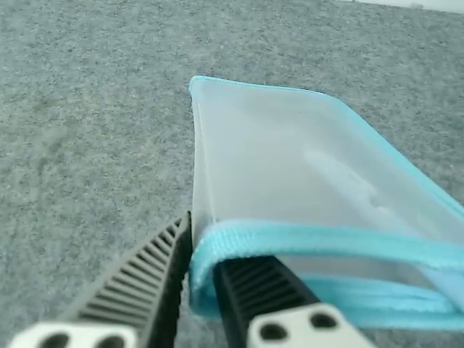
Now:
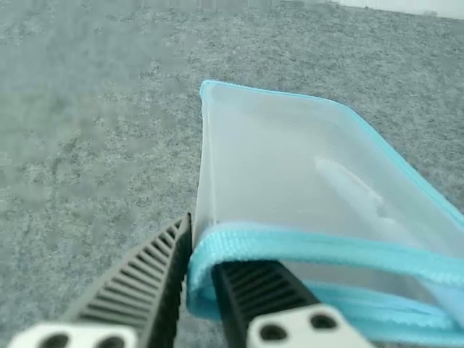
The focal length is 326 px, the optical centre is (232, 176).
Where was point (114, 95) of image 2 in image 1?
[100, 93]
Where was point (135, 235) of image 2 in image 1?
[124, 234]
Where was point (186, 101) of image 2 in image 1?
[173, 98]
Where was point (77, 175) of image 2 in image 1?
[64, 177]
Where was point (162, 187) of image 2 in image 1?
[150, 185]
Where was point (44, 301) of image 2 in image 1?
[33, 305]
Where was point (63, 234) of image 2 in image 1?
[50, 237]
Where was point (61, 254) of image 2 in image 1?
[49, 257]
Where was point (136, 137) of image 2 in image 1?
[123, 135]
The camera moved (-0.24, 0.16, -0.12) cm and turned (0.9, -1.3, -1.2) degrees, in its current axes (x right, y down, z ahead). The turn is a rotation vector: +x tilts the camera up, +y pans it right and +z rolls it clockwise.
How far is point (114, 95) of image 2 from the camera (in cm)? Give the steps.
In image 1: (100, 93)
Lens distortion: small
Corrected for the turn = (100, 93) rotated by (-0.9, 1.3, 1.2) degrees = (111, 97)
Shift in x = 111 - 114 = -3 px, too small to triangulate
Depth by eye ≈ 26.6 cm
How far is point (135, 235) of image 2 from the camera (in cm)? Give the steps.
In image 1: (124, 234)
Lens distortion: small
Corrected for the turn = (124, 234) rotated by (-0.9, 1.3, 1.2) degrees = (131, 237)
Shift in x = 131 - 135 = -4 px, too small to triangulate
Depth by eye ≈ 21.0 cm
